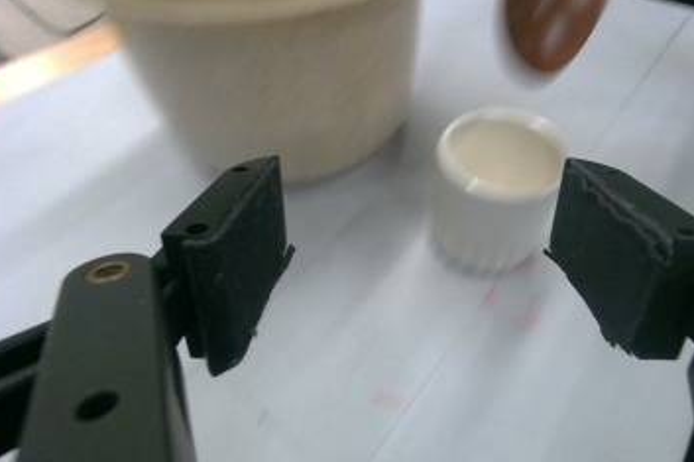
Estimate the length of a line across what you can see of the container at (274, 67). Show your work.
Physical size: about 14.7 cm
Edges: (146, 86), (409, 86)
Size in pixels = 409 - 146 = 263 px
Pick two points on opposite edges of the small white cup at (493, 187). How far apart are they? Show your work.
Physical size: about 9.0 cm
Edges: (474, 270), (511, 109)
Size in pixels = sqrt((511 - 474)^2 + (270 - 109)^2) = 165 px
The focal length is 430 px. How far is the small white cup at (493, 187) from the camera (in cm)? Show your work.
Depth = focal length * physical size / size in pixels = 430 * 9.0 / 165 = 23.5 cm
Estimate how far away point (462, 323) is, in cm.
23.0
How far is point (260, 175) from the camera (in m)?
0.100
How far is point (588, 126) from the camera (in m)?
0.332
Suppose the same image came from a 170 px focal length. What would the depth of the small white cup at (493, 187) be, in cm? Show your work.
Depth = focal length * physical size / size in pixels = 170 * 9.0 / 165 = 9.3 cm
